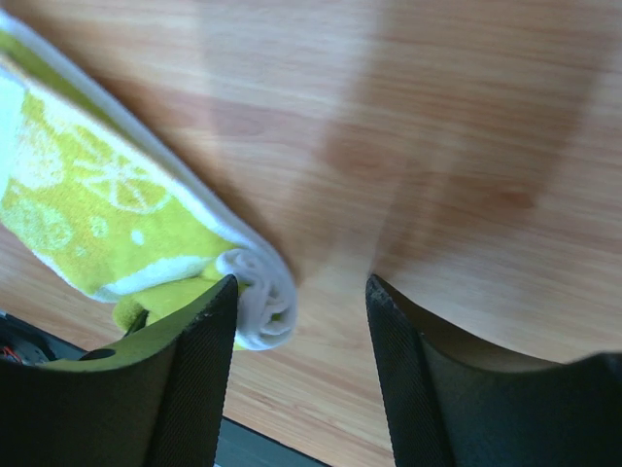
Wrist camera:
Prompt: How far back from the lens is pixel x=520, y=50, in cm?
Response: 8 cm

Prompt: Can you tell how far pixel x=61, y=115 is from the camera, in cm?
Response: 14 cm

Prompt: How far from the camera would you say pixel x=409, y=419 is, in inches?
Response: 4 in

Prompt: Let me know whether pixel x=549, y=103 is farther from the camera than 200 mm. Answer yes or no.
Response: no

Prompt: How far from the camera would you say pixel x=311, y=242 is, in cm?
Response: 15 cm

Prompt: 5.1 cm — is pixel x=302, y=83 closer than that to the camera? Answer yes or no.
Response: no

